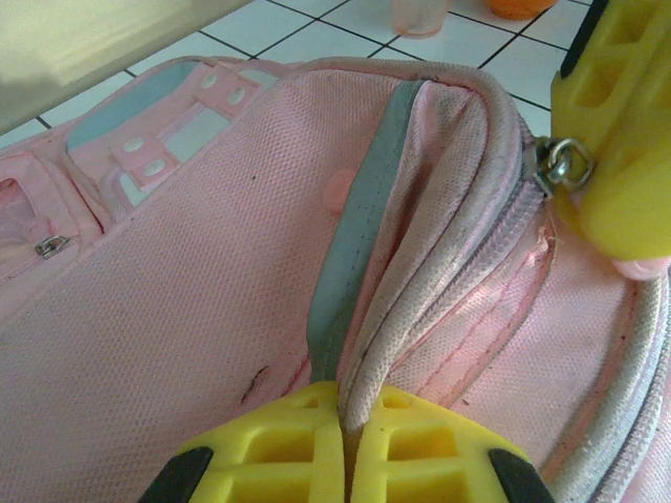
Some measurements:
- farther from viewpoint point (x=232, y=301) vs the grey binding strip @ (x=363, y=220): point (x=232, y=301)
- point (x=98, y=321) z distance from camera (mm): 159
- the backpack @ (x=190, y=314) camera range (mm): 156
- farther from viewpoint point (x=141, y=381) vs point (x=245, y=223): point (x=245, y=223)
